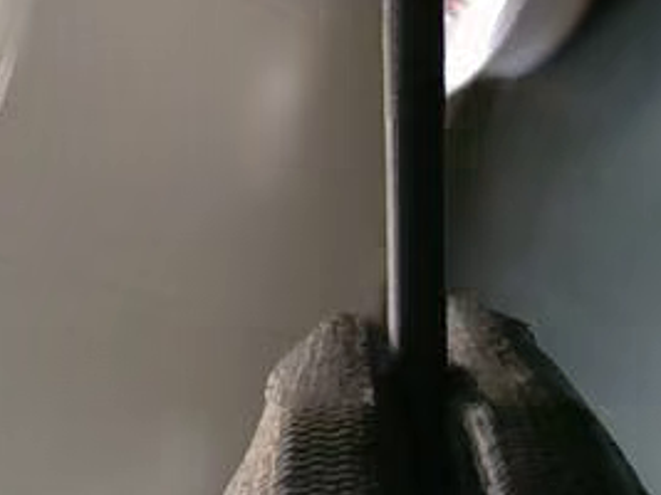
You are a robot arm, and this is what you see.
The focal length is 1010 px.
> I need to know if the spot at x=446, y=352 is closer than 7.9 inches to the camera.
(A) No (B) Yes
B
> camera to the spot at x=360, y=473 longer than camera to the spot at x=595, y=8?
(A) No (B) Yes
A
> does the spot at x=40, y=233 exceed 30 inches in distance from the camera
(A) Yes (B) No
B
